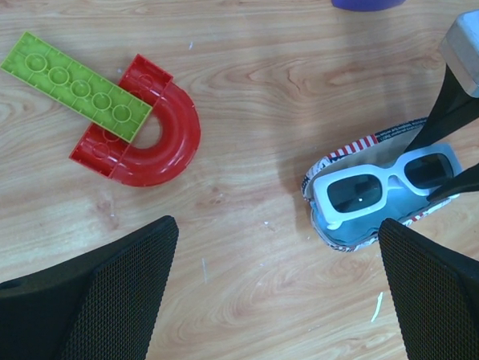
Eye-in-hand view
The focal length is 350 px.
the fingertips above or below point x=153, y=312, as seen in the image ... Above.
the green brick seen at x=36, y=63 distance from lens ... 9.5 inches.
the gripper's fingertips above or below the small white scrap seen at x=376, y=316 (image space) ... Above.
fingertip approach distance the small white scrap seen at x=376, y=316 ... 1.9 inches.
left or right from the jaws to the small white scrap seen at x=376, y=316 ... Right.
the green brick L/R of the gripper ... Left.
